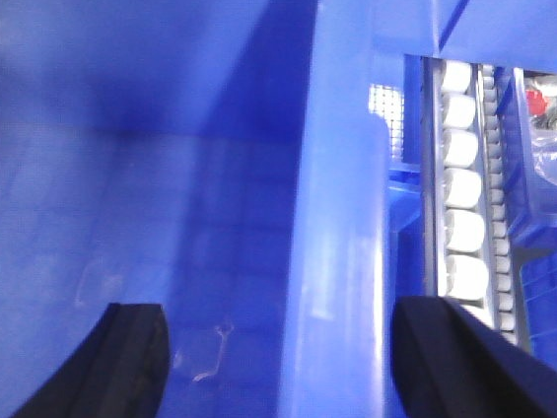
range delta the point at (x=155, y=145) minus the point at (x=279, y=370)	19.9 cm
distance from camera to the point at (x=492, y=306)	35.7 cm
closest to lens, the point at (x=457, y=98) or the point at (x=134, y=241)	the point at (x=134, y=241)
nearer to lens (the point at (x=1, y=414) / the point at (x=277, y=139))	the point at (x=1, y=414)
